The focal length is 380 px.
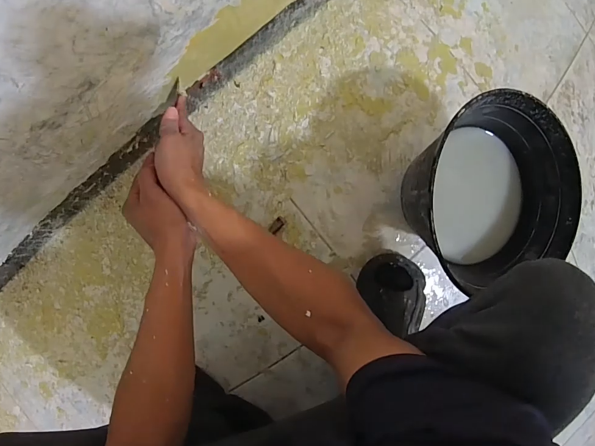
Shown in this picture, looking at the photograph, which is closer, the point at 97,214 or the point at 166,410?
the point at 166,410

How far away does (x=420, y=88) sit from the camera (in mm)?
591

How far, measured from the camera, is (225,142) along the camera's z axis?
585 millimetres

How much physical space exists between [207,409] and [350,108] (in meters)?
0.556

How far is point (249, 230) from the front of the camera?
1.301 feet

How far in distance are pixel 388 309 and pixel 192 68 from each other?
1.475ft

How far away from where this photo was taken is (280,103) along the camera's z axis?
58.6cm

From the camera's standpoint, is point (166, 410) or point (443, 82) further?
point (443, 82)

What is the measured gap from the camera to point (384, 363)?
0.282 meters

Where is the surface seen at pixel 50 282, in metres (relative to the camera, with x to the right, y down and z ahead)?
(-0.459, 0.127, 0.596)

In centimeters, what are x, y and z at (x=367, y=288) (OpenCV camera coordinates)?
(11.4, 10.2, 58.2)

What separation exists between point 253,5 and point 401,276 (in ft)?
1.461

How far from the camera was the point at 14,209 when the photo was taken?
393 mm

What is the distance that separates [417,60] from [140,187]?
0.500 m

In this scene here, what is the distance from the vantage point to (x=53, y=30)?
202mm

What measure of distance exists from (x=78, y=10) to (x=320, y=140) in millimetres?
433

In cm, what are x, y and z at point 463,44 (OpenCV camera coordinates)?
(32.9, -30.1, 58.4)

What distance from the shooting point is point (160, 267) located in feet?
1.285

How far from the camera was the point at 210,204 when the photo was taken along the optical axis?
39.8 cm

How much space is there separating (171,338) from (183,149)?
21.1cm
